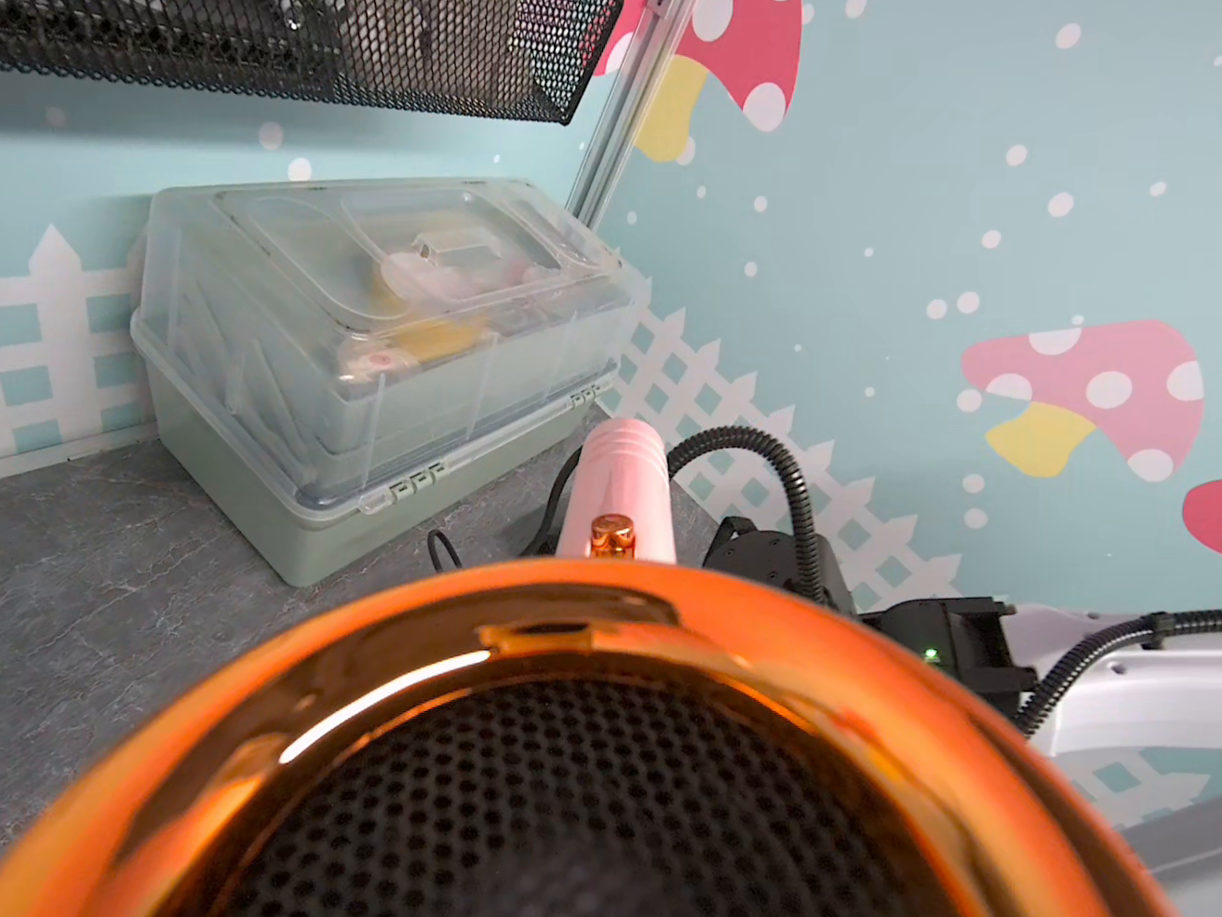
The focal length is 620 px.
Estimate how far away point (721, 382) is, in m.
0.801
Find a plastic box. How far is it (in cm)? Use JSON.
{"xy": [379, 333], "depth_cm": 40.0}
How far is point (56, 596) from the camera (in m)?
0.424
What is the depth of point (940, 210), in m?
0.604
